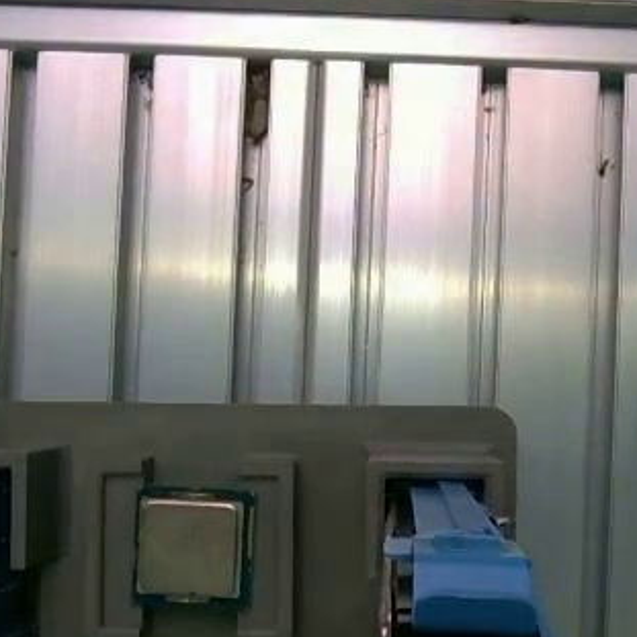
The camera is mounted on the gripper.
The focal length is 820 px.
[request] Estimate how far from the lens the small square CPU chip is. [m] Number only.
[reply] 0.250
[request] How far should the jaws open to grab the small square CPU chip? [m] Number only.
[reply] 0.034
